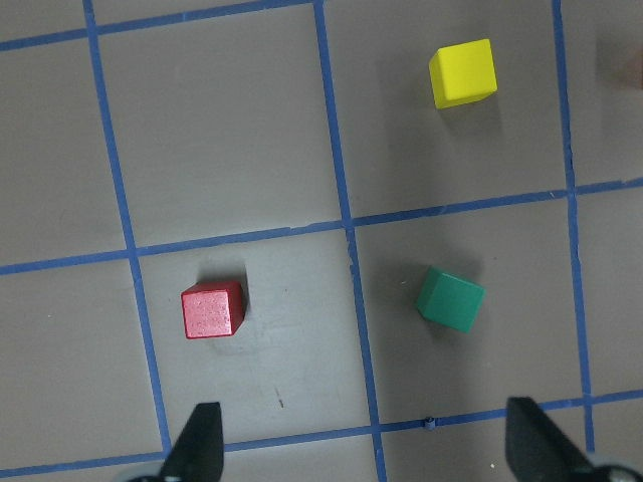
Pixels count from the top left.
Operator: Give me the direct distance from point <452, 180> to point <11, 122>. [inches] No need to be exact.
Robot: Somewhere around 19 in.
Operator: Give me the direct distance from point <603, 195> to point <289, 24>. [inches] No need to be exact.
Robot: Somewhere around 15 in.
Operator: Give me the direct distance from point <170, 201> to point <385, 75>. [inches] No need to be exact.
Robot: Somewhere around 10 in.
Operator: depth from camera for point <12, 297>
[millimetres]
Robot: The depth is 516 mm.
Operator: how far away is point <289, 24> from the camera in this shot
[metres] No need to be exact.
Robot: Close to 0.48 m.
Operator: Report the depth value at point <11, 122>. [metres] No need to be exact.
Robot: Estimated at 0.50 m.
